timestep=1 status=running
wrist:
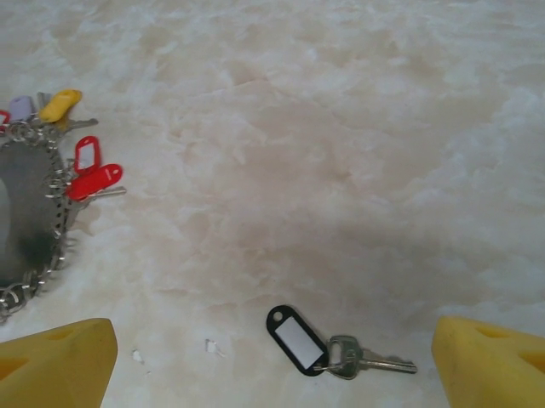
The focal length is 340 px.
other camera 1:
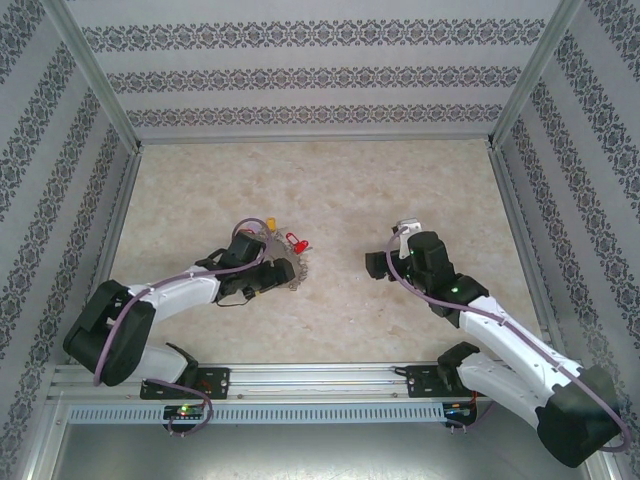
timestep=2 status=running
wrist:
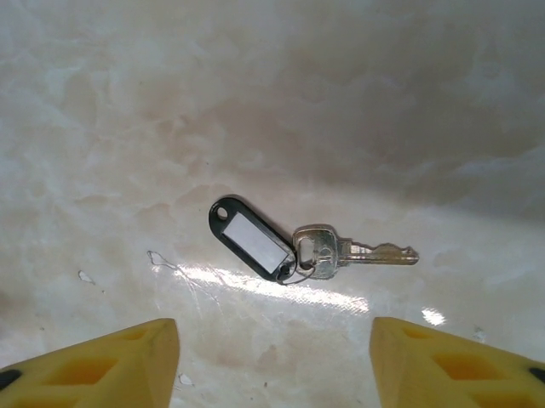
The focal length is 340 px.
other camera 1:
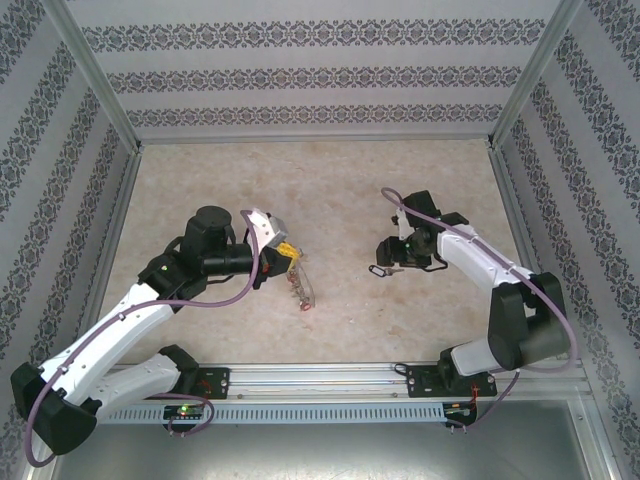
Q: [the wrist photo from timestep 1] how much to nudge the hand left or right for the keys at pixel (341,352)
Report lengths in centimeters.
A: right: 4.2
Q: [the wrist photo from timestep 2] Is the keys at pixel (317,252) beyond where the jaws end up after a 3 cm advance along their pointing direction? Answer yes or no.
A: yes
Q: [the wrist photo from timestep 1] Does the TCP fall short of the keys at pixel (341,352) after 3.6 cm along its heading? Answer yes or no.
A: yes
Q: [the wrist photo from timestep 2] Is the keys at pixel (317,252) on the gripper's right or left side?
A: right
